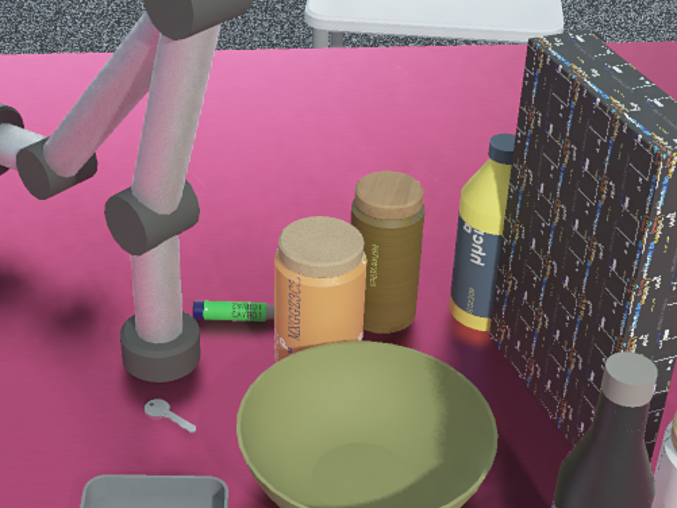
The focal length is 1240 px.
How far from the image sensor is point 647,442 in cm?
99.3

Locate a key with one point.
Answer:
[164,412]

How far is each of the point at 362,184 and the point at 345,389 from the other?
0.18 metres

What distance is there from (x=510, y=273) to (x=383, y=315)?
120 mm

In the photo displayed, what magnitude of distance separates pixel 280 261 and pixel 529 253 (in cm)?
20.3

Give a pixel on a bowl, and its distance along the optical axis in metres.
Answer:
(366, 438), 1.011 metres

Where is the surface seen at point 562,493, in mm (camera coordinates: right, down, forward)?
(141, 151, 796)

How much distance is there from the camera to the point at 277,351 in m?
1.06

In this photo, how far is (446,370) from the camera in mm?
1000

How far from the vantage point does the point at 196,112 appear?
904mm

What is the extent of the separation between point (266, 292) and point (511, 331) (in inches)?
9.27

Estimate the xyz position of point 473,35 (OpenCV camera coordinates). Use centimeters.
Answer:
(22.7, -36.7, 209.5)

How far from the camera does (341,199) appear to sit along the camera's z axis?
1.31m

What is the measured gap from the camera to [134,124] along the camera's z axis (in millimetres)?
1419

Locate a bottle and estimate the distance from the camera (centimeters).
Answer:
(608, 469), 76.9 centimeters

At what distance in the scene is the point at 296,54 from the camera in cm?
157.4

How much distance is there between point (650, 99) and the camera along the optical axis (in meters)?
0.88
